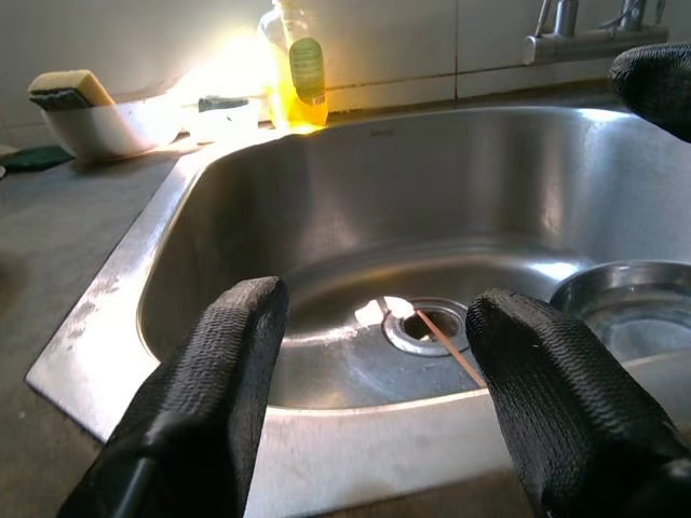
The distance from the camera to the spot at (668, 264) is 38 centimetres.
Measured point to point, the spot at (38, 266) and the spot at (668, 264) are 47 centimetres apart.
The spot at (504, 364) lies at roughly 9 centimetres from the camera.
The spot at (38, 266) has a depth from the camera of 24 centimetres.
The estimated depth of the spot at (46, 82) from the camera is 41 centimetres.
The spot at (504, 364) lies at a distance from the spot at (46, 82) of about 50 centimetres.
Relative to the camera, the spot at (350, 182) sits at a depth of 55 centimetres.
